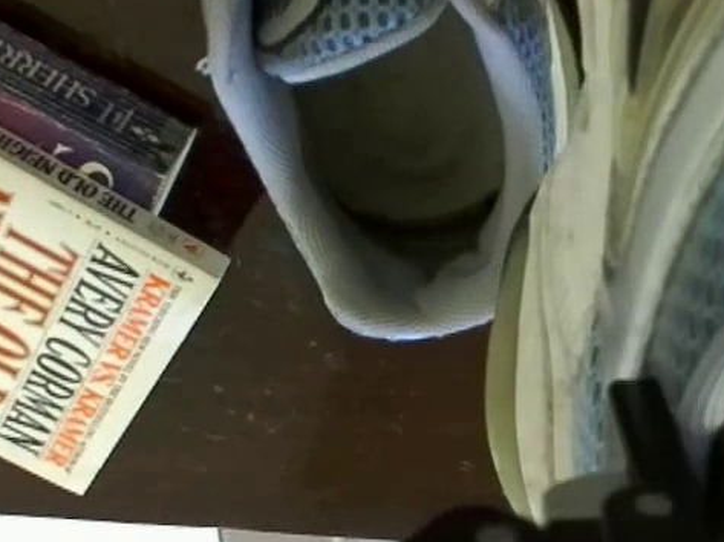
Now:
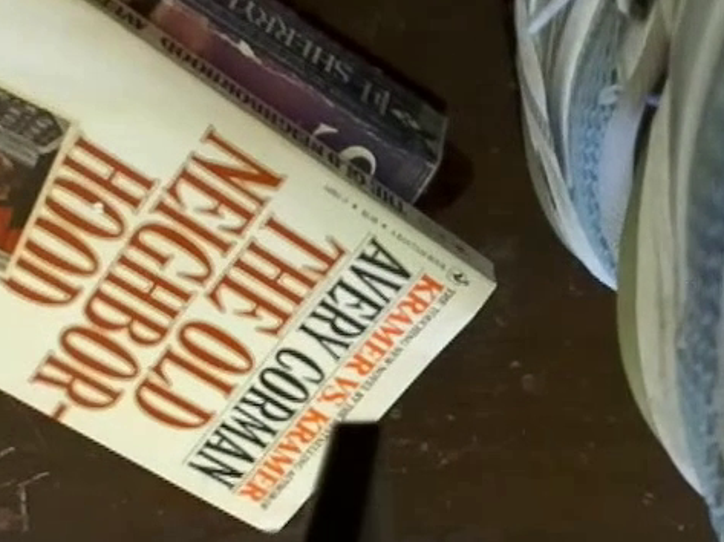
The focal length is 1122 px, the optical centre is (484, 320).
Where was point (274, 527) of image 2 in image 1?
[83, 486]
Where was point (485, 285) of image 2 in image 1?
[209, 281]
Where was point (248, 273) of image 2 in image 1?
[5, 275]
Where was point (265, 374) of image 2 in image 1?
[41, 359]
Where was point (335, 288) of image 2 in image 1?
[79, 286]
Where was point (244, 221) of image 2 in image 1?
out of view
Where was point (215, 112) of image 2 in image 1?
out of view
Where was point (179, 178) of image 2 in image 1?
out of view
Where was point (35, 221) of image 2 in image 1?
out of view
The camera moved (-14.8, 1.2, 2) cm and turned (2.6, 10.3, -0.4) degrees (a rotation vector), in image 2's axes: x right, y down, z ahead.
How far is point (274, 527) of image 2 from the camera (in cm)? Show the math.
Same point in image 1: (83, 486)
Lens distortion: small
Without the rotation = (83, 486) rotated by (-2.6, -10.3, 0.4) degrees = (-169, 552)
Shift in x = -169 − 274 = -443 px
Pixels from centre = -169 − 484 = -653 px
Depth = (focal length × move right − pixels from centre × move ahead) / shift = (1122 × (-14.8) − (-653) × 2) / (-443) = (-16605.6 − (-1306)) / (-443) = -15299.6 / (-443) = 34.5 cm
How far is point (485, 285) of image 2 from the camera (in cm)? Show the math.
Same point in image 1: (209, 281)
Lens distortion: small
Without the rotation = (209, 281) rotated by (-2.6, -10.3, 0.4) degrees = (-17, 328)
Shift in x = -17 − 485 = -502 px
Pixels from centre = -17 − 484 = -501 px
Depth = (focal length × move right − pixels from centre × move ahead) / shift = (1122 × (-14.8) − (-501) × 2) / (-502) = (-16605.6 − (-1002)) / (-502) = -15603.6 / (-502) = 31.1 cm
